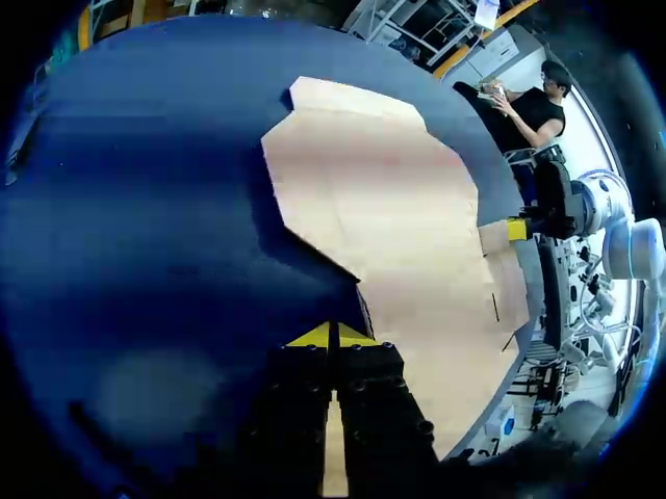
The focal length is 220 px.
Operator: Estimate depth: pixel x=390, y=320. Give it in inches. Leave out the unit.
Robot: 5.4
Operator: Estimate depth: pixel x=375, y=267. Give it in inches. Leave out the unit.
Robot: 5.6
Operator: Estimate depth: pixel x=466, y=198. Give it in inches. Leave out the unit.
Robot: 9.2
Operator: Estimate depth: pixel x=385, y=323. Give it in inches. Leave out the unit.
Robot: 5.3
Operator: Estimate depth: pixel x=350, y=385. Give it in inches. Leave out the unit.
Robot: 2.5
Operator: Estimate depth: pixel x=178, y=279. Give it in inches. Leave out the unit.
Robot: 3.5
